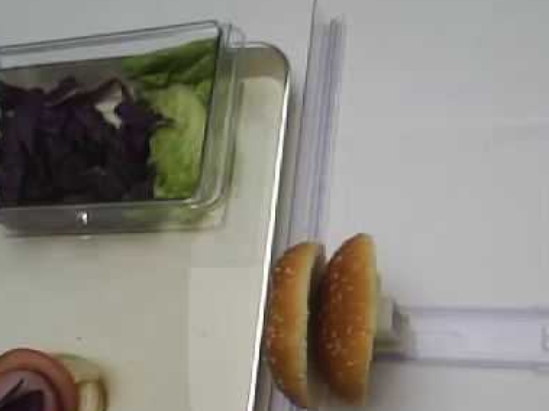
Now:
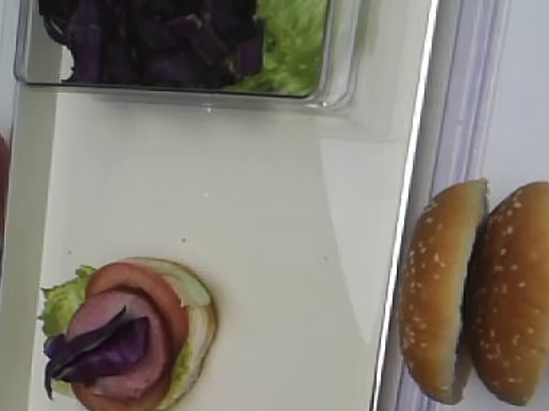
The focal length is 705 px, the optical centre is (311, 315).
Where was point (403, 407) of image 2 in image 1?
out of view
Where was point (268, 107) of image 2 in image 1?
[157, 228]
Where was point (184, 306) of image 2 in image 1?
[77, 382]
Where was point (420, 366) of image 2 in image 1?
[280, 357]
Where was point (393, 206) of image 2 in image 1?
[257, 292]
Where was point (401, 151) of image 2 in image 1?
[262, 253]
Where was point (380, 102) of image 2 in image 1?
[245, 221]
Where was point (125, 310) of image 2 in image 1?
[21, 383]
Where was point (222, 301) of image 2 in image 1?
[111, 385]
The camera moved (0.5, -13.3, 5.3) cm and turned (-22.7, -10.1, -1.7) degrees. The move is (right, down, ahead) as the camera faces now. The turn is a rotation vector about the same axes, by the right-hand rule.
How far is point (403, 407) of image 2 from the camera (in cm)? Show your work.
Same point in image 1: out of view, so can't triangulate
Estimated depth ≈ 35.9 cm
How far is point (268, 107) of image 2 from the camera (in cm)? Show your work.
Same point in image 1: (157, 228)
Lens distortion: small
Without the rotation = (157, 228) rotated by (22.7, 10.1, 1.7) degrees = (280, -85)
Shift in y = -85 - 107 = -192 px
Pixels from centre = -85 - 315 = -400 px
Depth = (focal length · move down - pixels from centre · move ahead) / shift = (705 · (-13.3) - (-400) · 5.3) / (-192) = (-9376.5 - (-2120)) / (-192) = -7256.5 / (-192) = 37.8 cm
